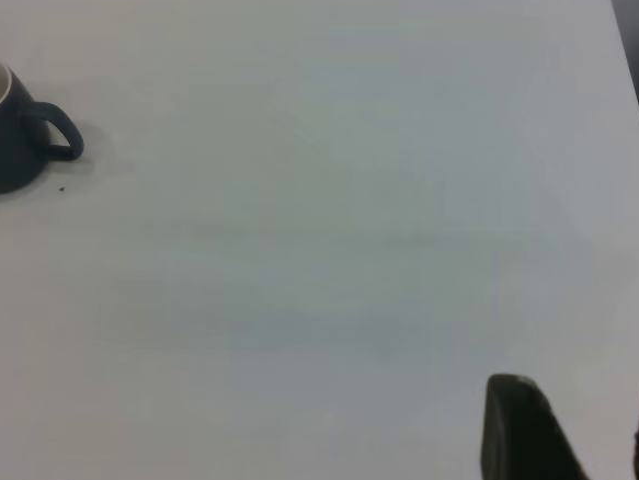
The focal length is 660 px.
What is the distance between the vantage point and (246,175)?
583 millimetres

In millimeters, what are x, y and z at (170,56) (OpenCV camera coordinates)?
(-147, -181, 662)

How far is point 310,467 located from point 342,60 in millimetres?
391

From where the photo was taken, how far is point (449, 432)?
0.464m

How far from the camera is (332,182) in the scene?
579mm

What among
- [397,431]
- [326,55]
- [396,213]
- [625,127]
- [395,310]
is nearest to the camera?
[397,431]

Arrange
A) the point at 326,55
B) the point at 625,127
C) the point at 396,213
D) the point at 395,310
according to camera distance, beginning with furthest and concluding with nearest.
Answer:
the point at 326,55, the point at 625,127, the point at 396,213, the point at 395,310

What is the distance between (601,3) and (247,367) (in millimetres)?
532

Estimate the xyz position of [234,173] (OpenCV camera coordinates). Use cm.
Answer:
(-7.5, -5.8, 58.5)

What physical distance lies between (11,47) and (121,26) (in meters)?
0.108

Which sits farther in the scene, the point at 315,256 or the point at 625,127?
the point at 625,127

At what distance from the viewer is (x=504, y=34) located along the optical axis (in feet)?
2.223

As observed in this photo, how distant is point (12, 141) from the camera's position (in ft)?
1.765

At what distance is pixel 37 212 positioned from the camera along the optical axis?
56.3cm

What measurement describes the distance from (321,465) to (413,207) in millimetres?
226

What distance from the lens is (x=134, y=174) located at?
1.914 feet

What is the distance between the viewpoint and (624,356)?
1.619ft

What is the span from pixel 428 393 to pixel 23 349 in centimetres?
29.8

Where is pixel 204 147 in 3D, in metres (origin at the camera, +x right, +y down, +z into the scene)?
(-0.103, -0.083, 0.600)

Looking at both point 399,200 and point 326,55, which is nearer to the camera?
point 399,200

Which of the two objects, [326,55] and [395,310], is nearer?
[395,310]

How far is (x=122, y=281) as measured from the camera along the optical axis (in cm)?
52.8

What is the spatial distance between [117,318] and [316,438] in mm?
177
